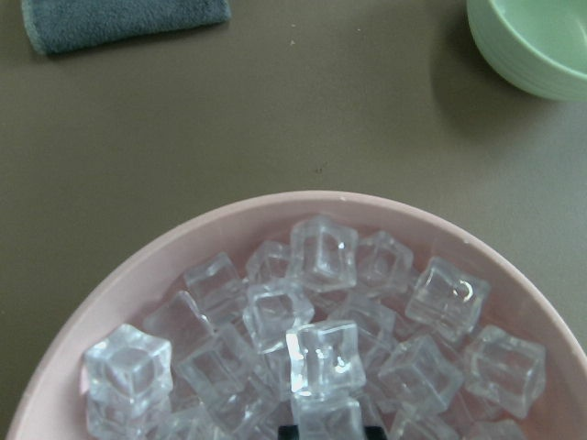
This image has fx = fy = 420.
Camera-wise, the surface at 428,275 or the surface at 133,106, which is closer?
Answer: the surface at 428,275
Which object lies further away from the lens, the surface at 85,240 or the surface at 484,371?
Answer: the surface at 85,240
What's the as-the-crow-flies distance from the surface at 428,275 to the surface at 133,106?
Answer: 201 mm
Give me the range from the camera to the surface at 492,60.
Answer: 253 mm
What's the camera's distance to the surface at 203,155?
Answer: 258 mm
